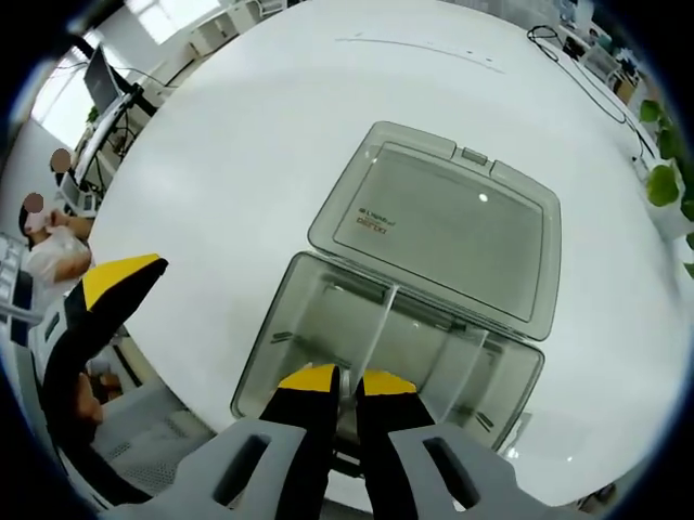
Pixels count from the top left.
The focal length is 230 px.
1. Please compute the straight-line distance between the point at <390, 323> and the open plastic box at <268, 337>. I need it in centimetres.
around 8.1 cm
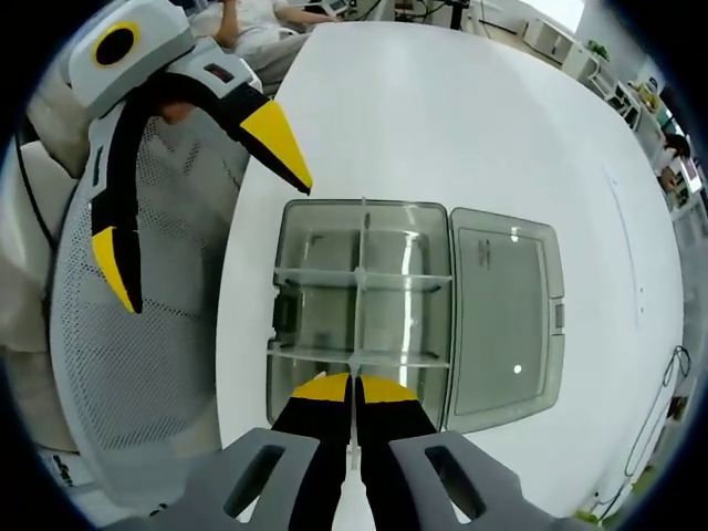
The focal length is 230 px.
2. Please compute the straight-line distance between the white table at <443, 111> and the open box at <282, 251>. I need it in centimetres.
around 26.1 cm
